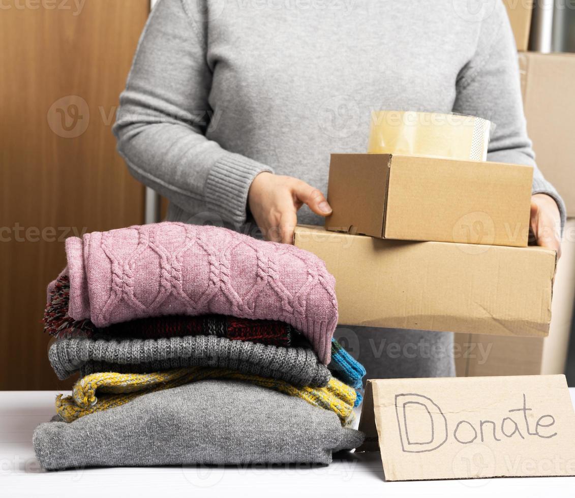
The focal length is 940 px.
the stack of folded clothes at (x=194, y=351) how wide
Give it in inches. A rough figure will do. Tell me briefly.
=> Something like 13 in.
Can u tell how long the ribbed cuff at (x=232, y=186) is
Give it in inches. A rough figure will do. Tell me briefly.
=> 3 in or so.
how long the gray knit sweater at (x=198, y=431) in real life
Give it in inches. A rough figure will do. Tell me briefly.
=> It measures roughly 12 in.
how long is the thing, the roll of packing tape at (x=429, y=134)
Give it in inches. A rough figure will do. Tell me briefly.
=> Approximately 5 in.
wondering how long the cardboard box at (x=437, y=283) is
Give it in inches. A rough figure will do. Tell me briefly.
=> I'd guess 12 in.
